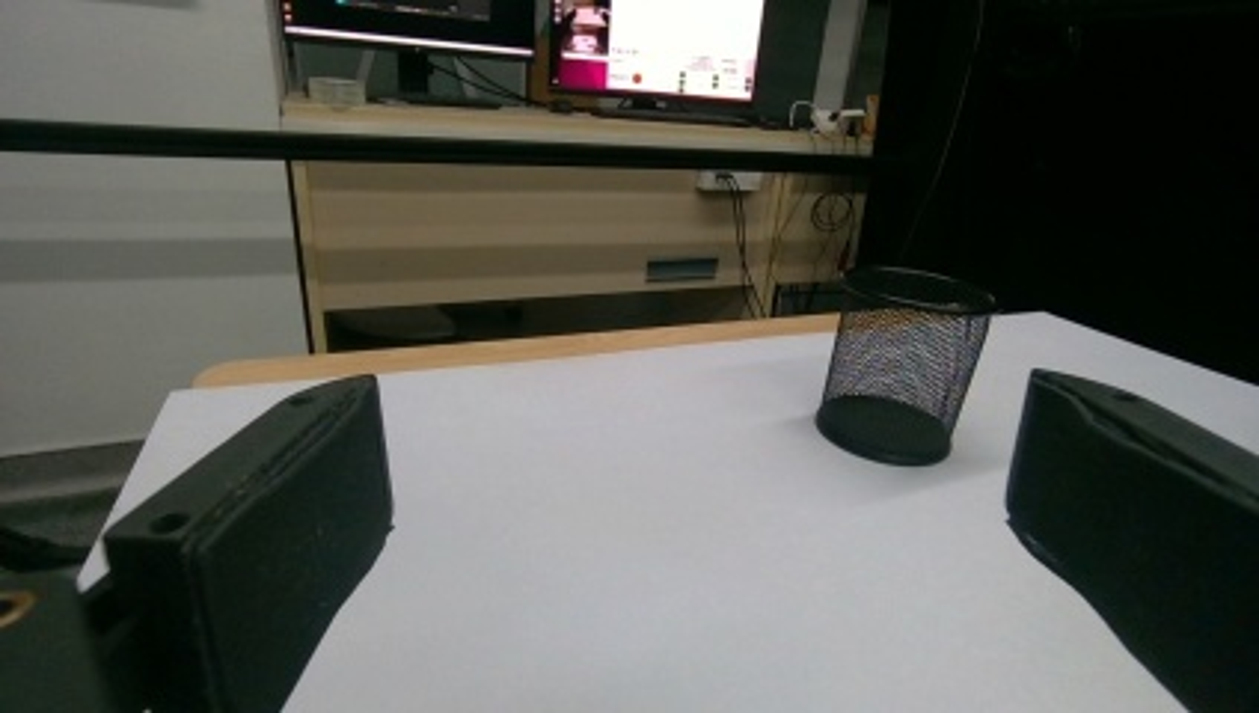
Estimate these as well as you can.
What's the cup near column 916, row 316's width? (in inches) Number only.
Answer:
3.0
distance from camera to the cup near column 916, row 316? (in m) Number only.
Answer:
0.345
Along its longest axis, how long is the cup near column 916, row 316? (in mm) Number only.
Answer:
122
